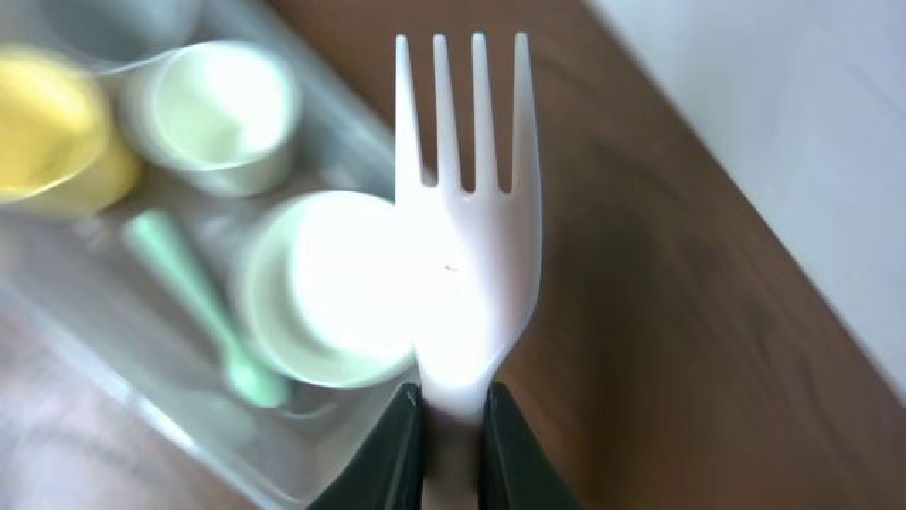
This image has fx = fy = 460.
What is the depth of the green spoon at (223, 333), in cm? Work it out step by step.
Actual size ≈ 16.1 cm
Edges: (138, 215), (276, 406)
Apparent size = √((276 − 138)² + (406 − 215)²) = 236 px
Distance from the camera = focal length × actual size ÷ apparent size = 460 × 16.1 ÷ 236 = 31.4 cm
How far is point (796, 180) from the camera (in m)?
0.404
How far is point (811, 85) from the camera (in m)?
0.343
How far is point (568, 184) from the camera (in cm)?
40.7
